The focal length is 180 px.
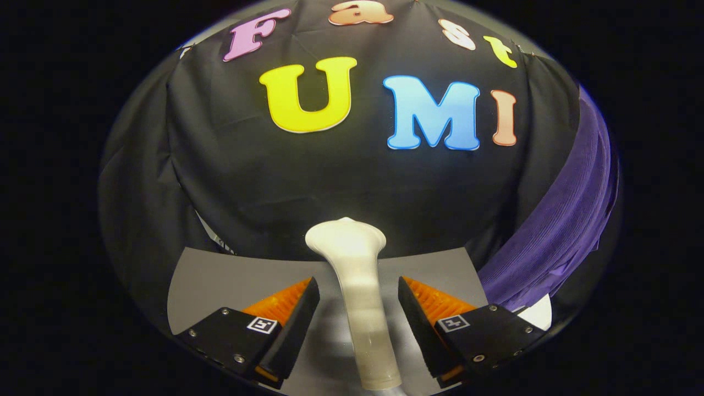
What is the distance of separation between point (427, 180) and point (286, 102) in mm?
595

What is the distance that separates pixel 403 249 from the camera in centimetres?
89.5

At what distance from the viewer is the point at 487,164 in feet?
2.004

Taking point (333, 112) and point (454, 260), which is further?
point (333, 112)

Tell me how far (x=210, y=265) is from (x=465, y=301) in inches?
16.20

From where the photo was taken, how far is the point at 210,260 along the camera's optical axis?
0.233 m

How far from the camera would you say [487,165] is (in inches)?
24.17

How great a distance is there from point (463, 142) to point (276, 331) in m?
0.751

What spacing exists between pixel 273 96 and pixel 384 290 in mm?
622

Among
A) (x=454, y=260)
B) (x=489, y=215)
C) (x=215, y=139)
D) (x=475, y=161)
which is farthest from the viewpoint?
(x=489, y=215)

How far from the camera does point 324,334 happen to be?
0.516 ft

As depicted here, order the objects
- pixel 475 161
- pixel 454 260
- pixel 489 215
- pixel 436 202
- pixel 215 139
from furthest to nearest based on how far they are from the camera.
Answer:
pixel 489 215
pixel 436 202
pixel 475 161
pixel 215 139
pixel 454 260

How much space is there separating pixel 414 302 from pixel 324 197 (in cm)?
59.7

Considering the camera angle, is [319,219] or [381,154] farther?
[319,219]

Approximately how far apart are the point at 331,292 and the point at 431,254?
0.155 m

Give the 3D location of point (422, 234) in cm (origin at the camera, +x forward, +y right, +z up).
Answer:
(84.0, 32.2, -16.4)

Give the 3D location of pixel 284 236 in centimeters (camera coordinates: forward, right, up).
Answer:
(75.7, -32.8, -16.1)

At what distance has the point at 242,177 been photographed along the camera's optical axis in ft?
1.789

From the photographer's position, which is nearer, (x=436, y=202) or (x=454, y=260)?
(x=454, y=260)

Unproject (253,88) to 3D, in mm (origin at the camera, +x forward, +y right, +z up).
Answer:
(373, -321, 418)

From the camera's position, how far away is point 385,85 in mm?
449

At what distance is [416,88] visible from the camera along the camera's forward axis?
0.452 m

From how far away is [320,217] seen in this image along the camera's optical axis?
72.5cm
